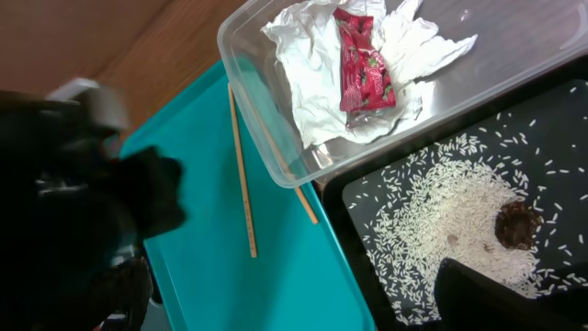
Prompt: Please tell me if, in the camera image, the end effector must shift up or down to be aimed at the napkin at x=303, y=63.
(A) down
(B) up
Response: B

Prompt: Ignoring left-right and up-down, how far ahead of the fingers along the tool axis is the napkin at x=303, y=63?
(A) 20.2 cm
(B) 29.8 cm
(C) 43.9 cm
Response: B

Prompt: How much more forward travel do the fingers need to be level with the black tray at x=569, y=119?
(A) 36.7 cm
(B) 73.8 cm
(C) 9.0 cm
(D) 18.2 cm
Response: D

